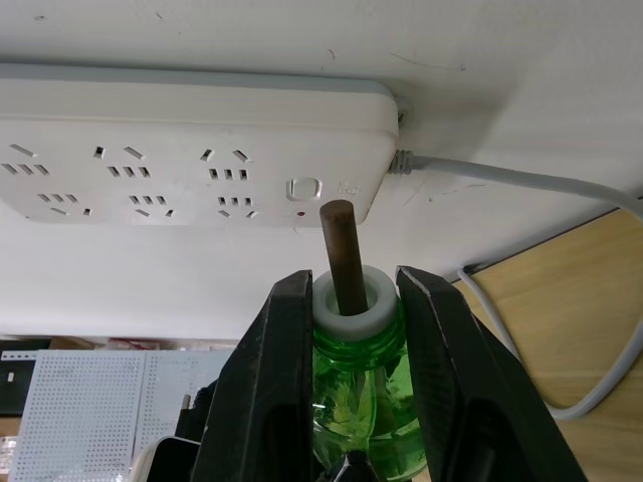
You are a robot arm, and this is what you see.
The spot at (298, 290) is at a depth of 8.3 cm.
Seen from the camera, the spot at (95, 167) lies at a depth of 15.9 cm.
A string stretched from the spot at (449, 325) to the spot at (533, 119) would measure 14.8 cm.
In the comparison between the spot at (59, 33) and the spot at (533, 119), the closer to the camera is the spot at (59, 33).
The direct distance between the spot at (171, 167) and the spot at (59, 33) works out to 5.7 cm.
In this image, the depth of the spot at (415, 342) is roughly 8.3 cm.
